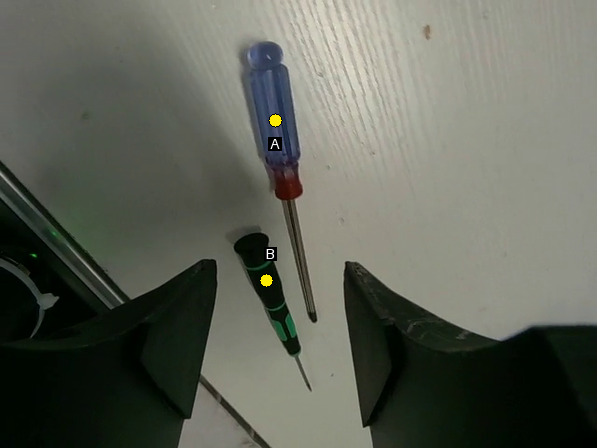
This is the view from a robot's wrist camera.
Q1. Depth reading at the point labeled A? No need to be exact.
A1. The depth is 172 millimeters.

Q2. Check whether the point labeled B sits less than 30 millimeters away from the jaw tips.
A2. No.

